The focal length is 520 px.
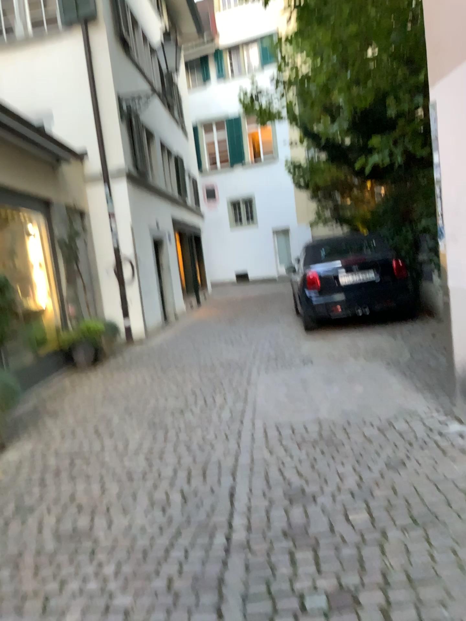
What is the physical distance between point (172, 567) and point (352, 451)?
139 cm

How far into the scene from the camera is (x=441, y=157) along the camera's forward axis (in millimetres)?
3229

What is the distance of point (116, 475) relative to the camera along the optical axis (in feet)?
10.5

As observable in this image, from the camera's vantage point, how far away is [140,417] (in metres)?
4.32

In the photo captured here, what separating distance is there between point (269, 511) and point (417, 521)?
698 millimetres

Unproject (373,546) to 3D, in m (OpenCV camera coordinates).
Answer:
(0.59, 1.01, 2.16)

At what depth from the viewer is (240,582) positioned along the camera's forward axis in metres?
2.06

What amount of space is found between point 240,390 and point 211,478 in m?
1.86

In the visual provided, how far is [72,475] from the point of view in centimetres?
326

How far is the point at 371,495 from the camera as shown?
259 centimetres

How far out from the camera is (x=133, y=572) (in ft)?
7.16

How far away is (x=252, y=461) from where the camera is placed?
324cm

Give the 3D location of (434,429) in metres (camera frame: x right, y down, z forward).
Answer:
(1.29, 0.80, 3.31)

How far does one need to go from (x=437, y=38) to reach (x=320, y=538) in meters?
2.85

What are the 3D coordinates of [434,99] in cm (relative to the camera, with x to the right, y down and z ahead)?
(127, -128, 326)

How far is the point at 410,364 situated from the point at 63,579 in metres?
3.74

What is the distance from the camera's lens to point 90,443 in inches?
149
